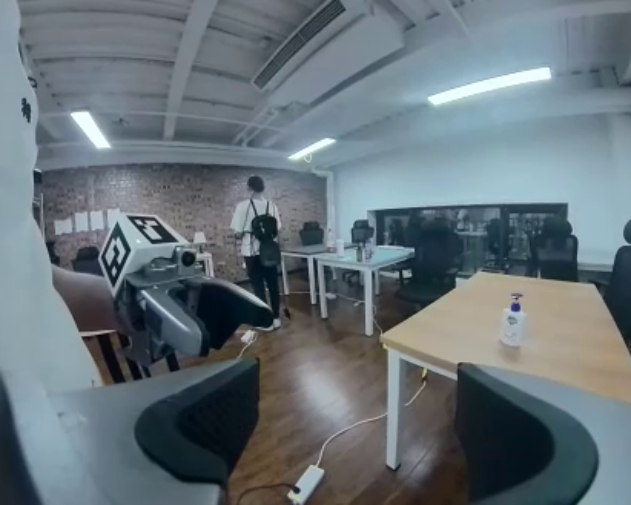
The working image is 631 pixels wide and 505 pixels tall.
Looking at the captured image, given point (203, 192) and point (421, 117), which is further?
point (203, 192)

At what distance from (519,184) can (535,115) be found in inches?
33.81

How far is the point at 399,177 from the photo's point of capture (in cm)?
353.0

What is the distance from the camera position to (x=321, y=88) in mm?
2073

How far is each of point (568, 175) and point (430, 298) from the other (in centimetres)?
227.8

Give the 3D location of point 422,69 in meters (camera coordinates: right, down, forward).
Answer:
(0.965, -1.814, 1.777)

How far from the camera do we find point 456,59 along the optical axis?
1488mm

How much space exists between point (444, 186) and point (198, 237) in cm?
373.0

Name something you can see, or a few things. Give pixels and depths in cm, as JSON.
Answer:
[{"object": "bottle", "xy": [515, 321], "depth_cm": 49.0}]

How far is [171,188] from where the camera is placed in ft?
11.030

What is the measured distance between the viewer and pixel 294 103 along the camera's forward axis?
8.506ft

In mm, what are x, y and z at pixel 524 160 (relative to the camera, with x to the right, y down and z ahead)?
(2467, -1172, 2018)

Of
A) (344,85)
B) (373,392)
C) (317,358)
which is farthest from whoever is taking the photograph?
(344,85)

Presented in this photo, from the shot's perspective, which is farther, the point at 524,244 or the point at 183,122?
the point at 183,122

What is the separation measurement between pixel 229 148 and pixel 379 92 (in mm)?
2395

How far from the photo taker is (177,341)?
170mm

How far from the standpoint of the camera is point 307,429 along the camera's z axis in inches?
42.13

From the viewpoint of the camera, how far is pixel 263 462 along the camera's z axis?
0.876m
